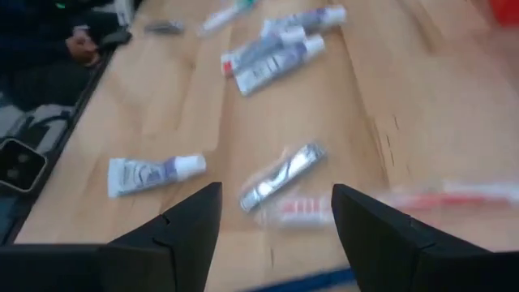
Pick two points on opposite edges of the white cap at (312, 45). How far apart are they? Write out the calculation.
Real size ≈ 2.2 cm
Endpoints: (306, 49), (323, 39)
Size in the image = √((323 − 306)² + (49 − 39)²) = 20 px
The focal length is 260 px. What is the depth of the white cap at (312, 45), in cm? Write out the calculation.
Depth = focal length × real size ÷ size in the image = 260 × 2.2 ÷ 20 = 28.6 cm
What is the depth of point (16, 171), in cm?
25.4
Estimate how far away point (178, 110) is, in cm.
29.3
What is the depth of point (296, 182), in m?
0.207
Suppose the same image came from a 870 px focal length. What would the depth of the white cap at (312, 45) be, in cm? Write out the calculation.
Depth = focal length × real size ÷ size in the image = 870 × 2.2 ÷ 20 = 95.7 cm
